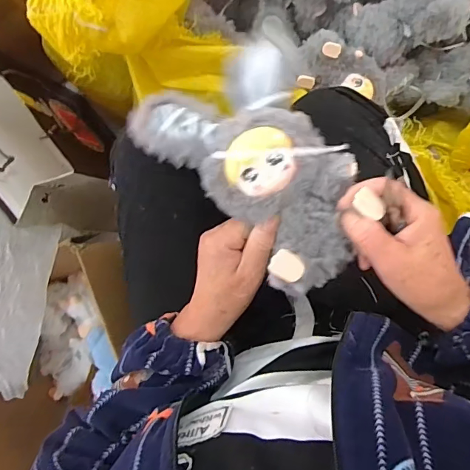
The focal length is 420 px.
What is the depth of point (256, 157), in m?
0.323
